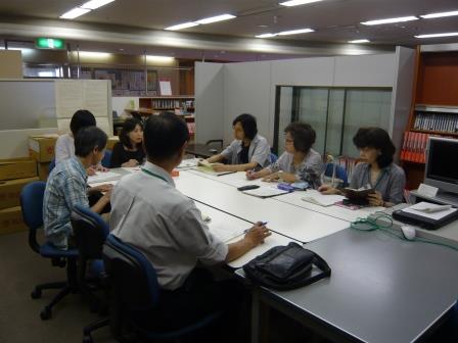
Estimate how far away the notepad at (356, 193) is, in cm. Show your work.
Edge pixels: (343, 191), (372, 192)
Physical size ≈ 19.7 cm
Size in the image = √((372 - 343)² + (192 - 191)²) = 29 px
Focal length ≈ 370 px
Depth = focal length · physical size / size in the image = 370 · 19.7 / 29 = 251.3 cm
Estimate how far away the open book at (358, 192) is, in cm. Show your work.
Edge pixels: (343, 191), (372, 192)
Physical size ≈ 19.7 cm
Size in the image = √((372 - 343)² + (192 - 191)²) = 29 px
Depth = focal length · physical size / size in the image = 370 · 19.7 / 29 = 251.3 cm
